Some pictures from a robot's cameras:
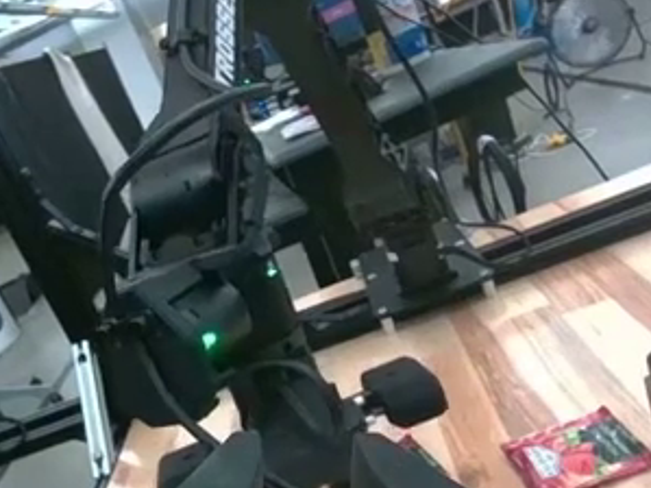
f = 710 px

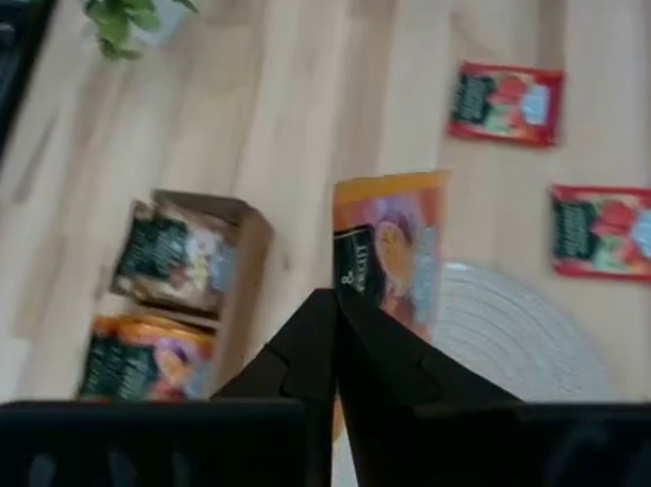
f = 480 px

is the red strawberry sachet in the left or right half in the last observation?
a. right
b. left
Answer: a.
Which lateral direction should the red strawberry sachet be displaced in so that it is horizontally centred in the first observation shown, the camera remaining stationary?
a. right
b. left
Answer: b.
